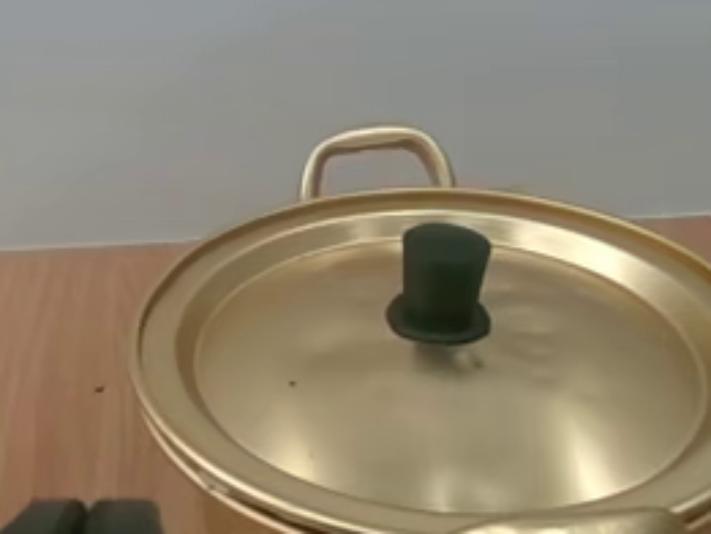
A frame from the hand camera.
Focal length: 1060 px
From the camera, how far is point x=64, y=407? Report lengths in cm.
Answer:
37.5 centimetres
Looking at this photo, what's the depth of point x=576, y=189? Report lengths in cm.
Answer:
50.7 centimetres
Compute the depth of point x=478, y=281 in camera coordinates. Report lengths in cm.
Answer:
27.8 centimetres
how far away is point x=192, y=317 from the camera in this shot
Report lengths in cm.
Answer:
29.8 centimetres
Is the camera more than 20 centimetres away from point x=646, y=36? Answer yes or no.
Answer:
Yes
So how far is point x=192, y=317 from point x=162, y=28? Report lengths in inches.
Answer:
7.4 inches
